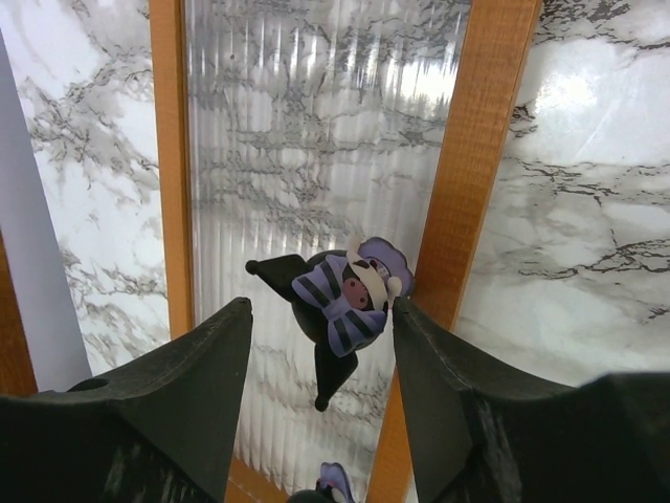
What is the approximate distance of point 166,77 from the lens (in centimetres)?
21.8

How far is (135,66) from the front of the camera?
26.6cm

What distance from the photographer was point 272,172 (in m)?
0.22

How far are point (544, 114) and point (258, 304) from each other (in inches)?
7.44

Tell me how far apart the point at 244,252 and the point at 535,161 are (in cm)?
16.9

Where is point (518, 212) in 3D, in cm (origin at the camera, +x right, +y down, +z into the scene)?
(7.2, -1.6, 16.3)

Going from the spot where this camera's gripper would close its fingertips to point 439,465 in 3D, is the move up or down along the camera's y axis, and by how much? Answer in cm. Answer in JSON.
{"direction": "down", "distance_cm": 2.3}

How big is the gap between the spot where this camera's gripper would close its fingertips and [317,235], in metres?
0.08

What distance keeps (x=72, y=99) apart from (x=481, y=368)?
0.36 m

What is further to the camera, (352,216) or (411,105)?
(352,216)

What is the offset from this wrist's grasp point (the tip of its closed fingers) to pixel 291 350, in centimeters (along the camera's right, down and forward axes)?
(-2.3, 4.1, 10.9)

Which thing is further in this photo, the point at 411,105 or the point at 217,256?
the point at 217,256

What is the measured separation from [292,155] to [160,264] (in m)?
0.17

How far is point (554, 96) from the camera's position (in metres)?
0.14

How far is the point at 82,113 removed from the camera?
0.32 meters

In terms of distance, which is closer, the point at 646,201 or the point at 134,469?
the point at 134,469

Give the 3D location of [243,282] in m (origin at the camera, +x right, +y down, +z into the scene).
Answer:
(-0.060, 0.018, 0.264)

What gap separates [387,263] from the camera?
0.17 meters

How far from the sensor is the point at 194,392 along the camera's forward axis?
0.294 feet

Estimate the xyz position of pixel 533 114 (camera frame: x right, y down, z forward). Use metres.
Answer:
(0.072, -0.051, 0.150)

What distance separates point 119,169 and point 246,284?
0.476ft

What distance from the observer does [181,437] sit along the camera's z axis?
0.08 meters

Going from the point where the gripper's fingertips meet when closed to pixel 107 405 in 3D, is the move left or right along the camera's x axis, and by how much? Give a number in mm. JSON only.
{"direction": "left", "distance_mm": 27}

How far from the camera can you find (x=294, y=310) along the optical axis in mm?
137

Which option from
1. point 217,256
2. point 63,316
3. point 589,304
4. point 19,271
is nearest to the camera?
point 589,304

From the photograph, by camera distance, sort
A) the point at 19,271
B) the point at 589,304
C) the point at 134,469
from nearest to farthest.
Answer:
the point at 134,469 < the point at 589,304 < the point at 19,271

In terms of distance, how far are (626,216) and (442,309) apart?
0.241 feet
